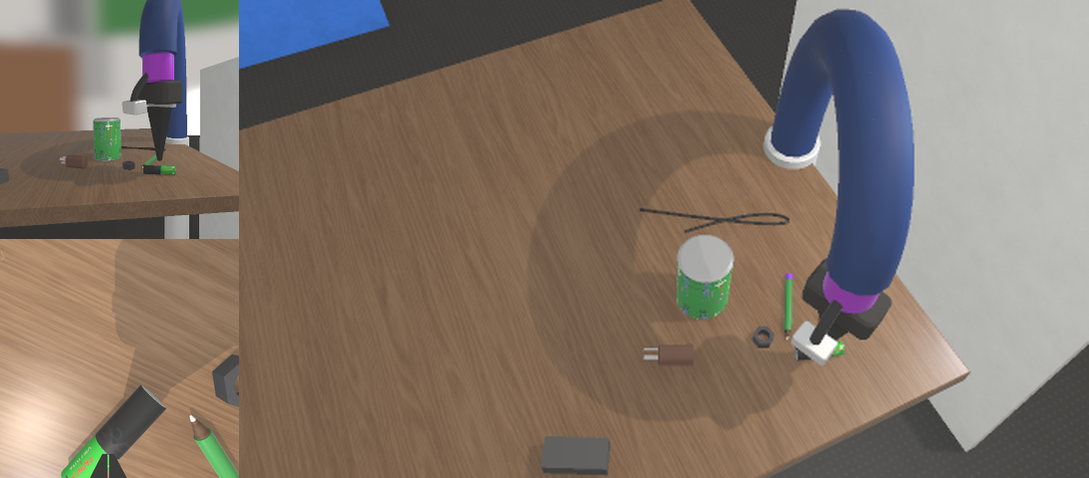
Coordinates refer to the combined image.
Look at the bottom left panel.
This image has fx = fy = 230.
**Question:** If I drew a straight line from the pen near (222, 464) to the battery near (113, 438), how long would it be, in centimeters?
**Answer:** 6cm

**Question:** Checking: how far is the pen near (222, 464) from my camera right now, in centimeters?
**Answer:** 13cm

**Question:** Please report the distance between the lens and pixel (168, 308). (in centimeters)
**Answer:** 13cm

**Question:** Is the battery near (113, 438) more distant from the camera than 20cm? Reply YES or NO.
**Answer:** NO

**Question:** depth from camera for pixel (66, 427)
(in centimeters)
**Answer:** 13cm

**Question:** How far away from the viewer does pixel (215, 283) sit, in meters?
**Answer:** 0.13m

